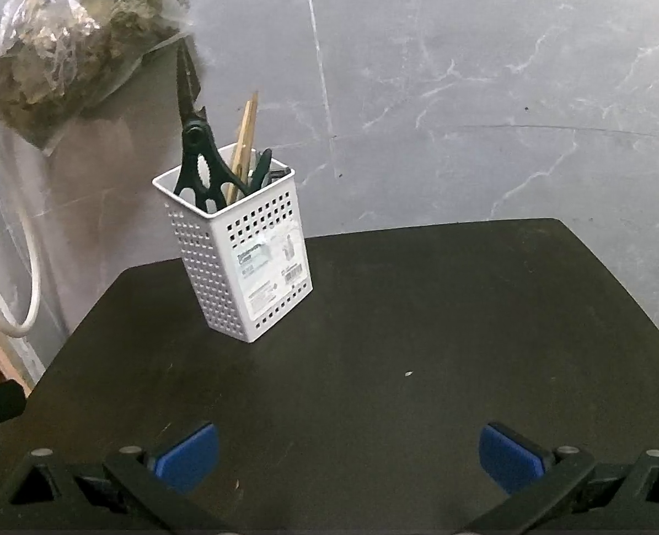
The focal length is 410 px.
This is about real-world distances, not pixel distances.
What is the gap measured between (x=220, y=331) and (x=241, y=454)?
16.7cm

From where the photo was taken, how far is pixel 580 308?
0.367 meters

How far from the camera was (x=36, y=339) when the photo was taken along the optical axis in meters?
0.666

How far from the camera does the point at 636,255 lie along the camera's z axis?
0.561m

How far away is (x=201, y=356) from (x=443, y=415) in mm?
243

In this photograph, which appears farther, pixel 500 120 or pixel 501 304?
pixel 500 120

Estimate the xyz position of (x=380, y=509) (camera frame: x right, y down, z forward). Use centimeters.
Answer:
(3.2, 15.4, 22.9)

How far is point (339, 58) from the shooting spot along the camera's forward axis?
0.474 metres

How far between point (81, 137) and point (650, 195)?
89.6 cm

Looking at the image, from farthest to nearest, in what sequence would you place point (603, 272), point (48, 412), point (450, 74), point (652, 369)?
point (450, 74) → point (603, 272) → point (48, 412) → point (652, 369)

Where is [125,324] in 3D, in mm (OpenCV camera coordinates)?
(-261, 65, 475)

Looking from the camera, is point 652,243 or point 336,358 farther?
point 652,243

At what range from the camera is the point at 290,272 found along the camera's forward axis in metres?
0.428

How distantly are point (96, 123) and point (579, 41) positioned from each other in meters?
0.691

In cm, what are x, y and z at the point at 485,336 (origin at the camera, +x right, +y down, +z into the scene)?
(14.4, 6.2, 35.6)

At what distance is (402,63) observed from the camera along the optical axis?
18.55 inches

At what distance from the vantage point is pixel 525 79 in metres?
0.460

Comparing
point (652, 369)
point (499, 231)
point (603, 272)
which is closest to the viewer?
point (652, 369)

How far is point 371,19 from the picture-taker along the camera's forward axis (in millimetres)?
445

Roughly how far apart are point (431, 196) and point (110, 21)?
46.7 centimetres

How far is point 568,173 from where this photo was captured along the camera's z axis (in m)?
0.515

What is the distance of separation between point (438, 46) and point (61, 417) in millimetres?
608

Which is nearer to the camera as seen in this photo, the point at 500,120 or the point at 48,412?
the point at 48,412
